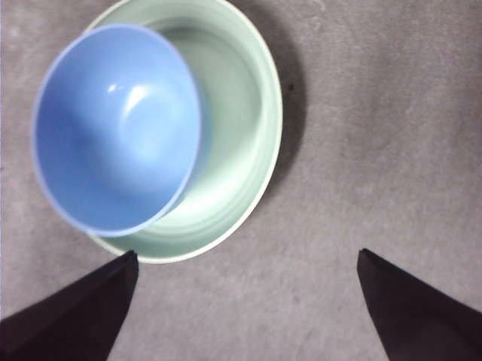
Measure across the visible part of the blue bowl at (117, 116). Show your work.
Actual span ≈ 13.8 cm
Edges: (103, 236), (130, 24)
Span in the image = sqrt((130 - 103)^2 + (236 - 24)^2) = 214 px
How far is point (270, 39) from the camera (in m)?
0.245
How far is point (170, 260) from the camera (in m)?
0.241
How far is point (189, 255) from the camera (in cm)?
23.6
